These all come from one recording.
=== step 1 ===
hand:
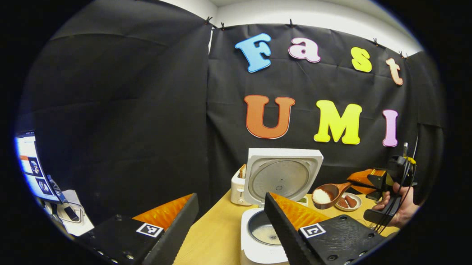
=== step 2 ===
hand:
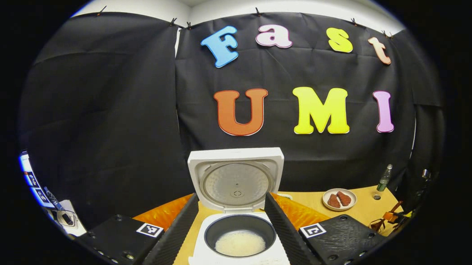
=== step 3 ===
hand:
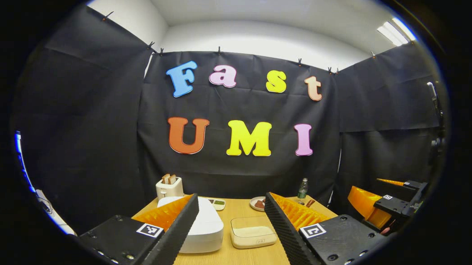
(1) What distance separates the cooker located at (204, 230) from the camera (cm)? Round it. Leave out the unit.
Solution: 33
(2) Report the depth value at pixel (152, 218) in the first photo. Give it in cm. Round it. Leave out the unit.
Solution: 8
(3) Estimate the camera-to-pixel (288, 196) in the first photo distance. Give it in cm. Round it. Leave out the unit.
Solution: 42
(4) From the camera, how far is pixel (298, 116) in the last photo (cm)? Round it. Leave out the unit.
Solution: 105
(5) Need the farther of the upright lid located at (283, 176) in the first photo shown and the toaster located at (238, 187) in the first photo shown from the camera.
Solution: toaster
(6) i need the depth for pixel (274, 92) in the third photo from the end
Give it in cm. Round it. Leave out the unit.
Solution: 86
